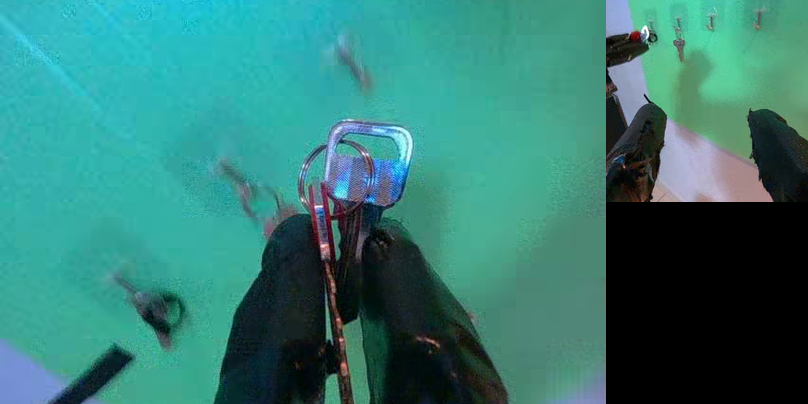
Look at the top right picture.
- Is the distance from the camera to the single key @ x=679, y=45 smaller than the distance from the camera to the surface at x=622, y=145?
- no
- Is the distance from the camera to the surface at x=640, y=155 smaller than the distance from the camera to the surface at x=762, y=129?
- yes
- Is the distance from the camera to the surface at x=643, y=185 smaller than the distance from the camera to the surface at x=697, y=52?
- yes
- Work out how far the surface at x=644, y=187 is from the camera's viewpoint. Roughly is fine.
- 7 cm
- How far apart are the single key @ x=679, y=45 and the surface at x=697, y=52 in real space, point to point? Roughly is fine.
- 5 cm
- Report the depth value at the surface at x=632, y=192. Roughly is fine.
- 6 cm
- what's the real distance the surface at x=762, y=129 to the surface at x=632, y=192
Roughly is fine.
- 6 cm
